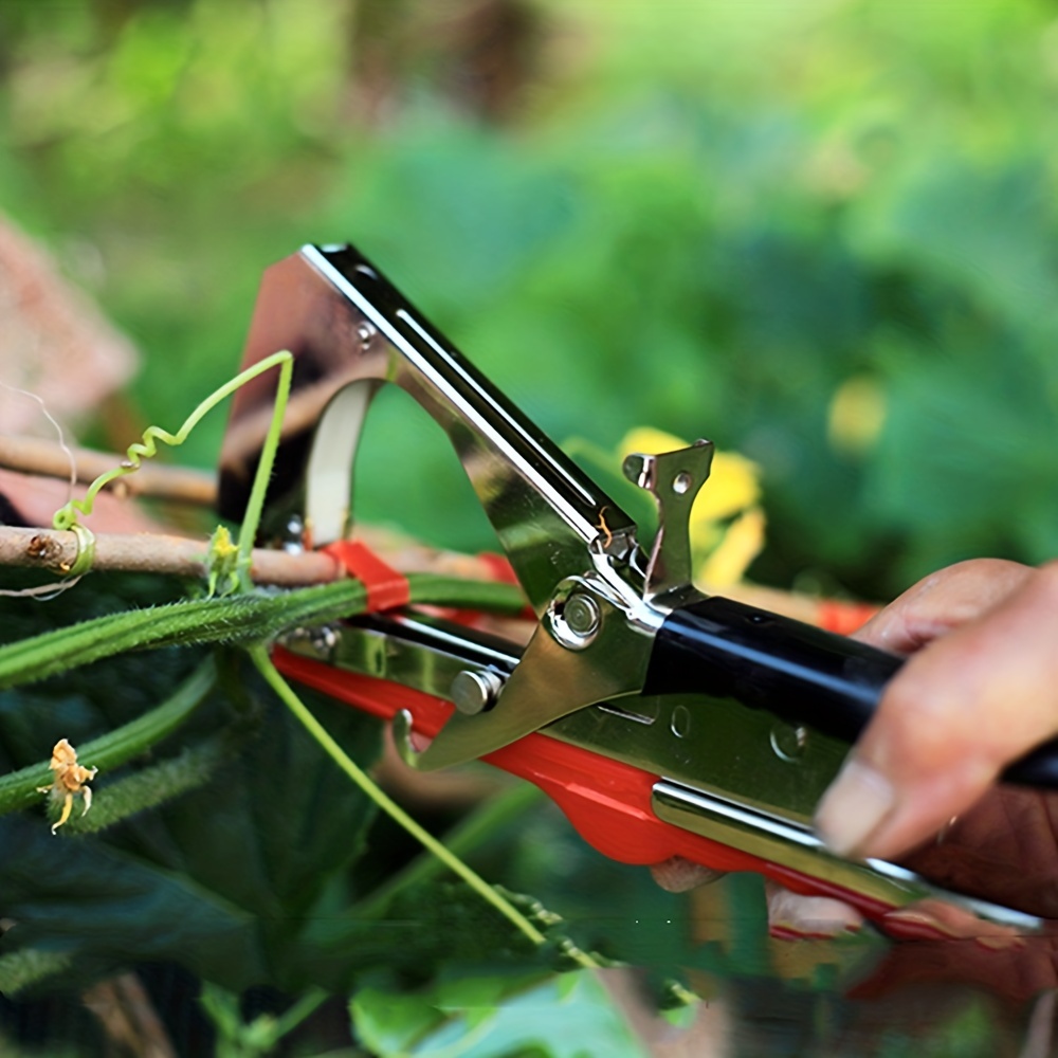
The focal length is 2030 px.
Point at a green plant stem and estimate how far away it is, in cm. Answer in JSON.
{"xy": [387, 801], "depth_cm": 42.4}
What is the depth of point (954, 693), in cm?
31.6
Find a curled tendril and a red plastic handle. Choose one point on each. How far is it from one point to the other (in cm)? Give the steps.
Curled tendril: at (175, 441), depth ≈ 39.4 cm
Red plastic handle: at (569, 783), depth ≈ 38.6 cm
Difference across the image ≈ 10.1 cm
Depth difference = 39.4 - 38.6 = 0.8 cm
Straight-line distance = √(difference across the image² + depth difference²) = √(10.1² + 0.8²) = 10.1 cm
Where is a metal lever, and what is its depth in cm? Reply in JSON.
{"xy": [449, 386], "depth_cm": 39.2}
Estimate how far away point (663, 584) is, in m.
0.364
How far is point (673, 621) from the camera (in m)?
0.357
